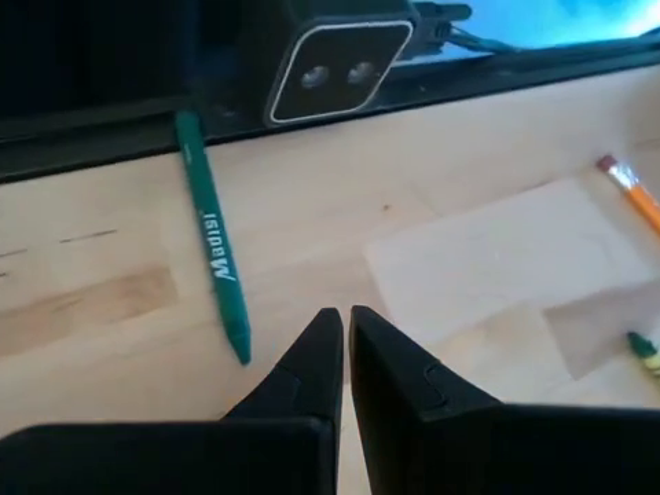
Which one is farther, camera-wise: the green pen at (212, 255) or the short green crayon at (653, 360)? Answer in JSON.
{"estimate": "short green crayon"}
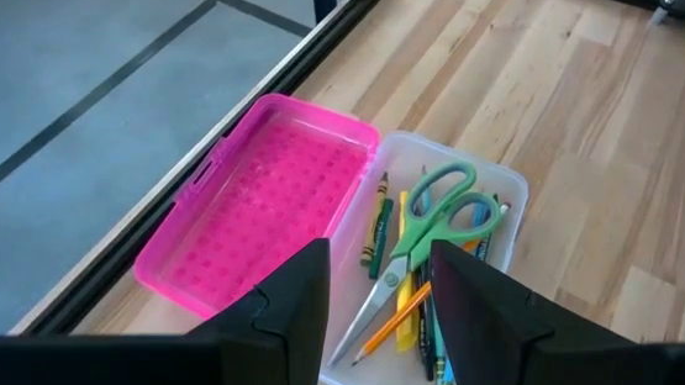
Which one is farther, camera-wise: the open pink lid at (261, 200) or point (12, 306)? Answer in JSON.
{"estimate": "point (12, 306)"}
